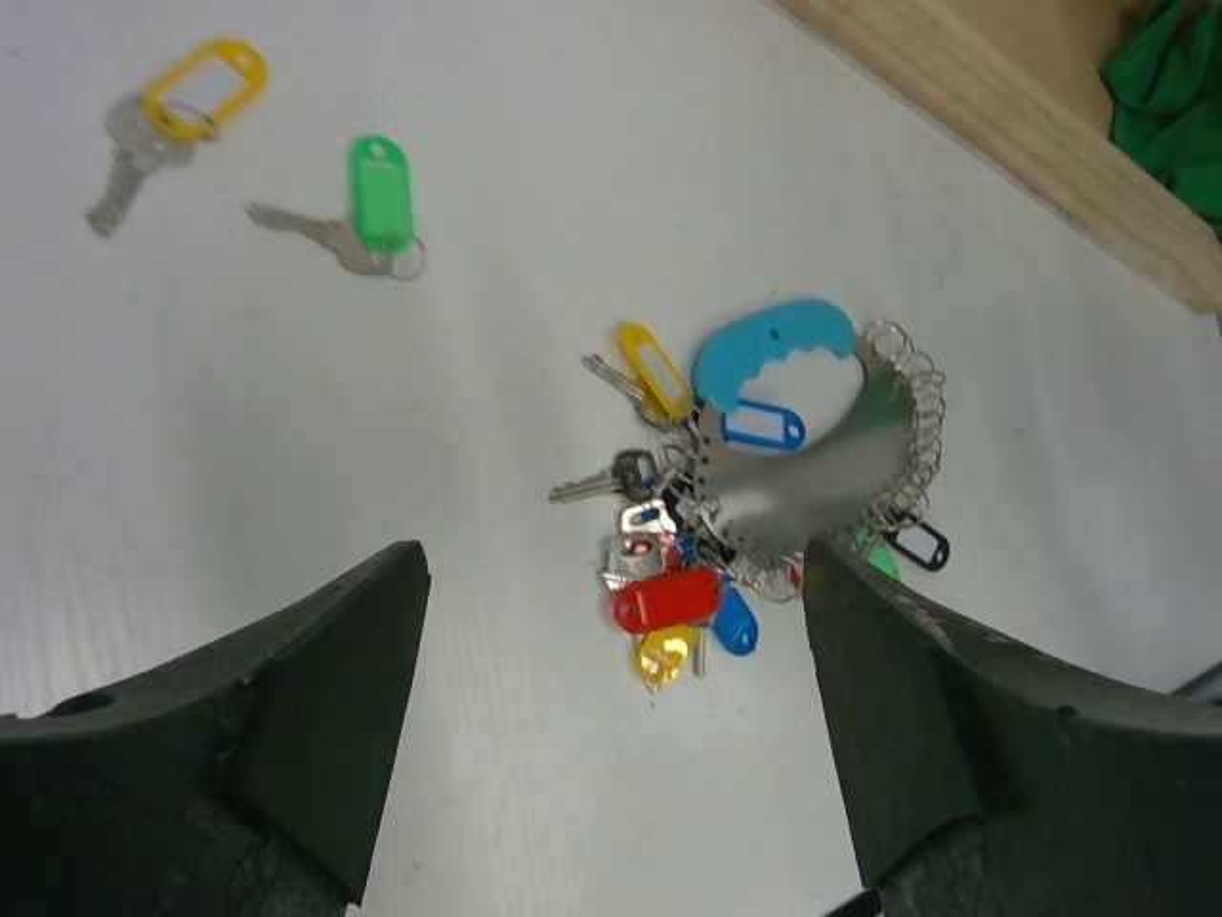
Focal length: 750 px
Suppose the yellow key located at x=182, y=106 and the green key located at x=382, y=190 swapped positions. From the camera's view, which side of the yellow key located at x=182, y=106 would the green key located at x=382, y=190 sit on, left or right?

left

In a pixel editor, which arrow, right or left, would you hold to drag a marker placed on the yellow key located at x=182, y=106 over to the green key located at x=382, y=190?

right

